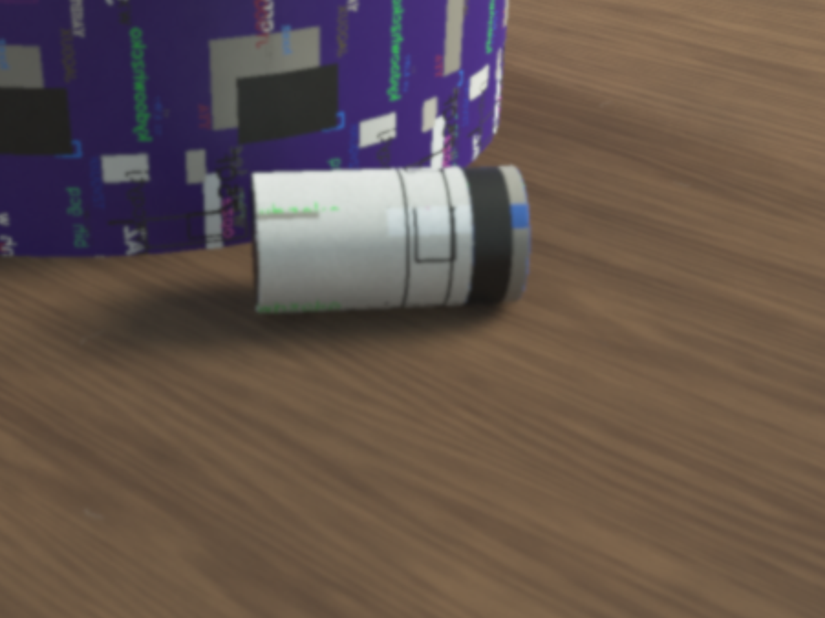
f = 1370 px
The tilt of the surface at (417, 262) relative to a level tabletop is 85°.
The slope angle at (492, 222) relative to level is 54°.
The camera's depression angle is 28°.
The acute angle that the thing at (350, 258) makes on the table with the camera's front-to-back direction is 80°.
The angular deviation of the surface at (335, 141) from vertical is 0°.
